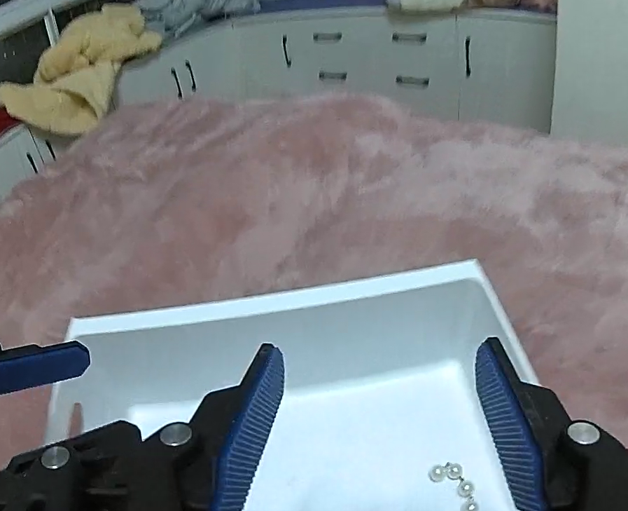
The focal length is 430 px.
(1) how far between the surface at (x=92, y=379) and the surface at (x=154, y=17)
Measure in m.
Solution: Somewhere around 2.109 m.
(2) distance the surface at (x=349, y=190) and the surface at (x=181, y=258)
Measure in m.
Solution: I'd say 0.222 m.
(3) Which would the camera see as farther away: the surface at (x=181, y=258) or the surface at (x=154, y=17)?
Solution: The surface at (x=154, y=17) is further.
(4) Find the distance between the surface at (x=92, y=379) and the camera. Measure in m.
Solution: I'd estimate 0.279 m.
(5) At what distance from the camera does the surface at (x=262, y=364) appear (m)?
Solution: 0.113 m or so.
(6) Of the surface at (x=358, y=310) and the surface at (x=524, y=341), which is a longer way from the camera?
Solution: The more distant is the surface at (x=524, y=341).
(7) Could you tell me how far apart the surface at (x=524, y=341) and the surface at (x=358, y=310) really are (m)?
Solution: Close to 0.156 m.
